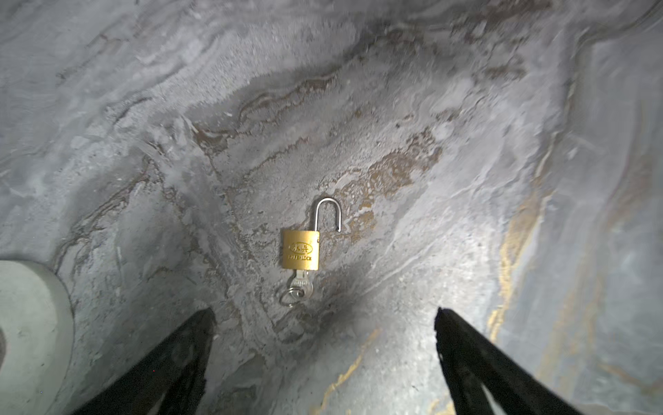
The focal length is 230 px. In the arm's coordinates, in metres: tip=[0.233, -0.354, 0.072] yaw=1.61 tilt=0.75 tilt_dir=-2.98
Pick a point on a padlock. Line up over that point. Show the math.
Padlock: pixel (299, 250)
Where the gripper would land: (335, 303)
Error right in the image ≈ -0.023 m
Error up in the image ≈ 0.032 m
Image right, in the arm's axes = (cos(yaw), sin(yaw)) = (cos(1.61), sin(1.61)) = (-0.039, 0.999)
Image up, in the arm's axes = (-sin(yaw), cos(yaw)) = (-0.999, -0.039)
Move = error right · image right + error up · image up = -0.023 · (-0.039, 0.999) + 0.032 · (-0.999, -0.039) = (-0.031, -0.024) m
New position = tip + move = (0.233, -0.354) + (-0.031, -0.024) = (0.202, -0.378) m
Distance to move = √((-0.031)² + (-0.024)²) = 0.039 m
Lined up to begin with (within 0.02 m)? 0.039 ≥ 0.02, so no
